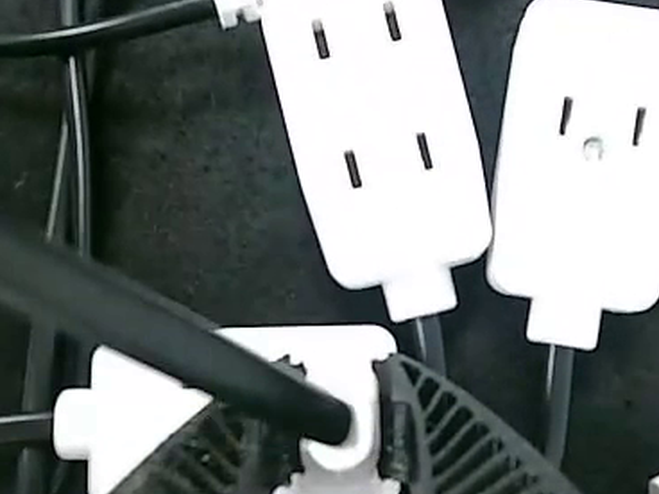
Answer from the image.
whether pixel [233, 319] is farther from the viewer than the single outlet at [599, 158]
(yes/no)
Answer:
yes
depth of the white plug at [119, 407]
Tell me briefly.
Answer:
Seen from the camera, the white plug at [119, 407] lies at a depth of 0.123 meters.
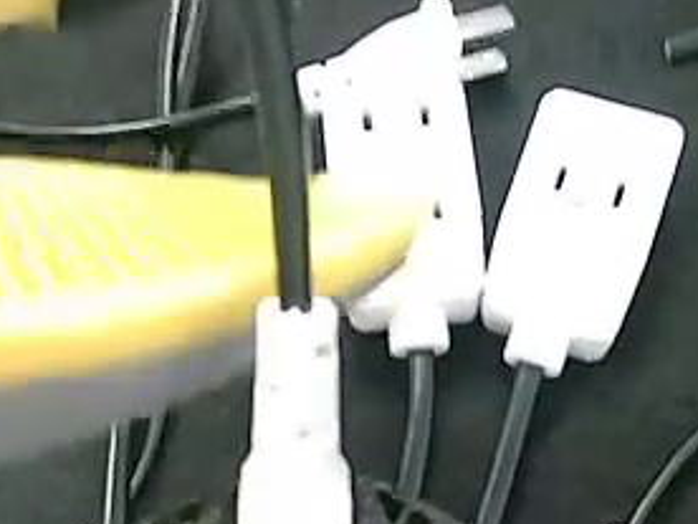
whether pixel [319, 39] is farther from the viewer than pixel [567, 348]
(yes/no)
Answer:
yes
depth of pixel [575, 34]
Tell me briefly.
Answer:
Seen from the camera, pixel [575, 34] lies at a depth of 0.265 meters.
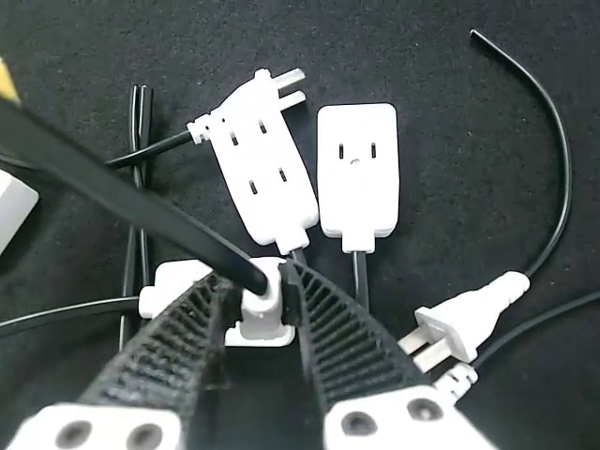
whether the loose plug at [460, 323] is farther from the viewer than the plain socket at [357, 169]
(yes/no)
Answer:
no
depth of the pronged socket at [260, 172]
Tell me briefly.
Answer:
Seen from the camera, the pronged socket at [260, 172] lies at a depth of 0.157 meters.
